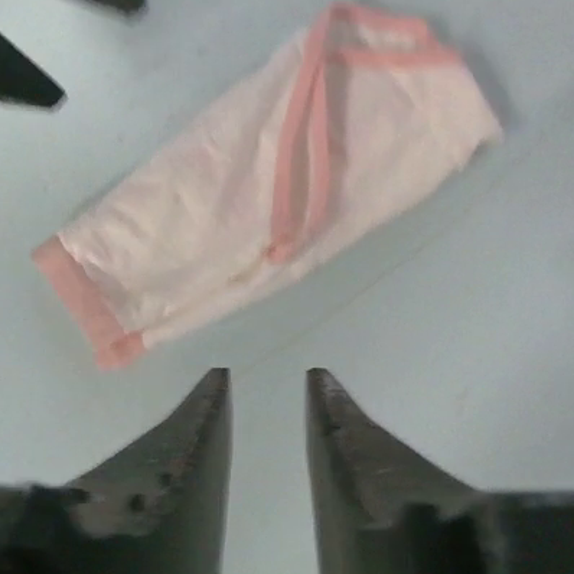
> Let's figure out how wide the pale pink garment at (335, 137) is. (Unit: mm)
98 millimeters
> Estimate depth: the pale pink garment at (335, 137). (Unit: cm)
30.2 centimeters
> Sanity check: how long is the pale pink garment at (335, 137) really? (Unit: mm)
222 millimeters
